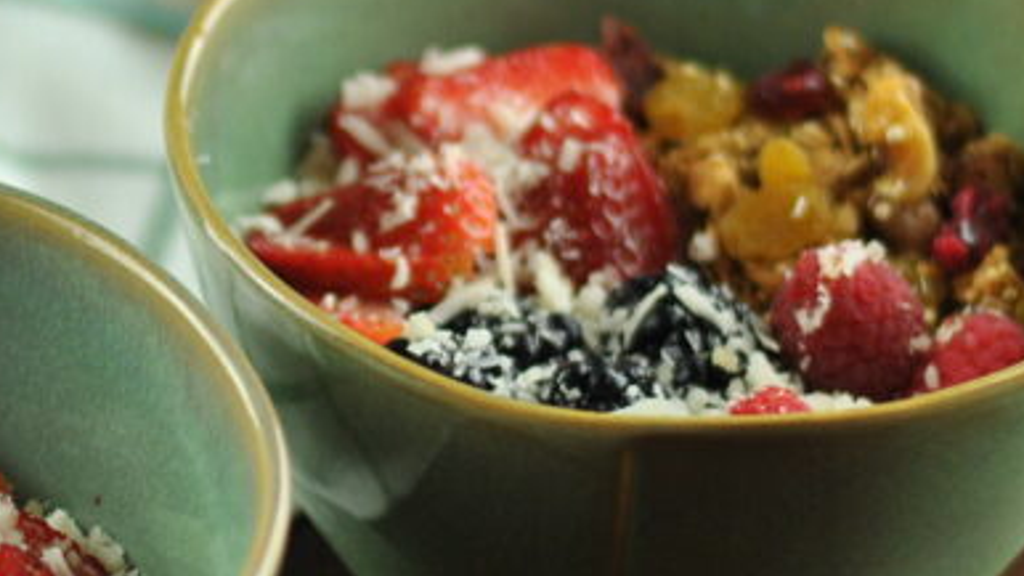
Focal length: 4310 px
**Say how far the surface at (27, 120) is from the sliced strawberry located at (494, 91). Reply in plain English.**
Roughly 4.6 inches.

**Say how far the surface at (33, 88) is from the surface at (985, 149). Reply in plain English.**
Roughly 6.6 inches.

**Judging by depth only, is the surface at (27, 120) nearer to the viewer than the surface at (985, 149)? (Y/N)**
N

